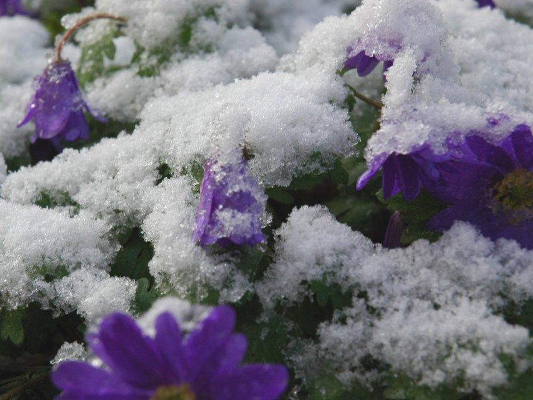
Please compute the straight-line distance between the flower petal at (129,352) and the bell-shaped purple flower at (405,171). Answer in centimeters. 7 cm
